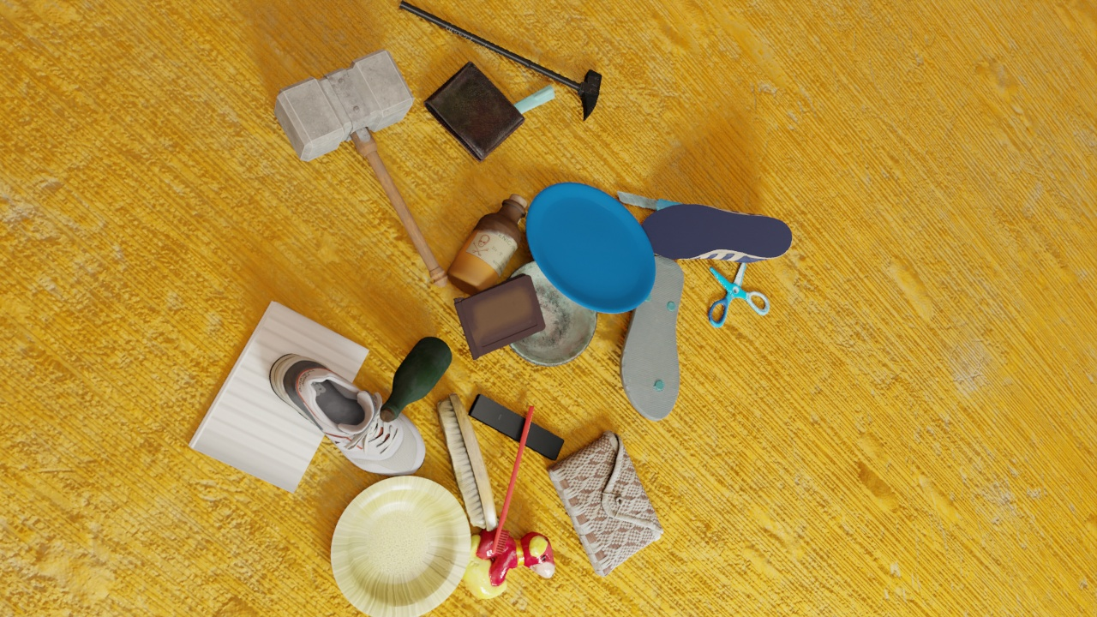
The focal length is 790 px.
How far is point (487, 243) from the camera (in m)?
1.093
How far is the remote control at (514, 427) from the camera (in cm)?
114.2
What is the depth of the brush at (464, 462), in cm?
108.6
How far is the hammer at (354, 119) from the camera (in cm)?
106.8
